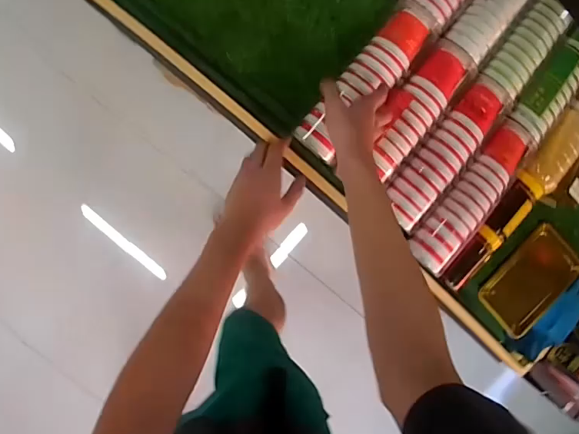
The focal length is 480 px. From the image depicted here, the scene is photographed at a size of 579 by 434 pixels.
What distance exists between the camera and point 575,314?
0.836 metres

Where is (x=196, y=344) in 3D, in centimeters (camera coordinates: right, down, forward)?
(-8.8, 12.5, 44.2)

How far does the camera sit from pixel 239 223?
1.779 feet

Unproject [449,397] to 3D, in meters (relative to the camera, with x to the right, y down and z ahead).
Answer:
(0.142, 0.156, 0.374)

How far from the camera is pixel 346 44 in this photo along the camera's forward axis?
0.748m

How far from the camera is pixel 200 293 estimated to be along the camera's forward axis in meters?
0.485

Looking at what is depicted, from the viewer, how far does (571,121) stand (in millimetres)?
731

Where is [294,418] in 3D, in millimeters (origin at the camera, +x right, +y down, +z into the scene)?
(14, 284, 628)

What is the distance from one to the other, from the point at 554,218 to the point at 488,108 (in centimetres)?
30.6

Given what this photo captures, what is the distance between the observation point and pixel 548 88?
0.709 m

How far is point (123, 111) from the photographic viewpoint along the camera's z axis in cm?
188.3

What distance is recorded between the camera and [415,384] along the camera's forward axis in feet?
1.399

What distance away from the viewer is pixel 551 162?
0.746 metres
